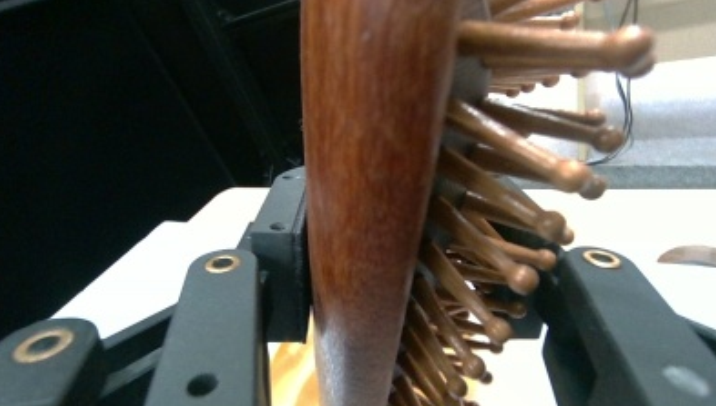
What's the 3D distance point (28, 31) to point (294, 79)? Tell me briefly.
Around 66.4cm, point to point.

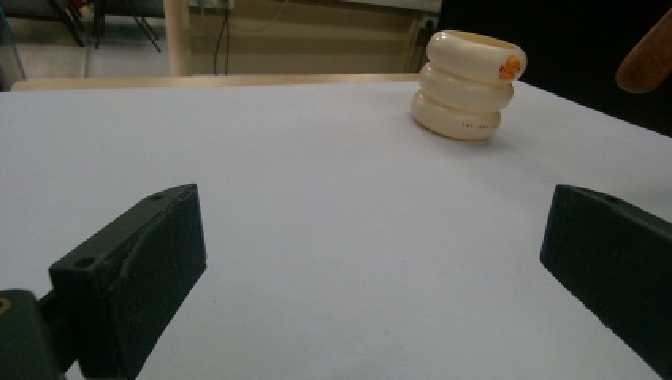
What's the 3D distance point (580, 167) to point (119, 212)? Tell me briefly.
Around 43.6cm, point to point.

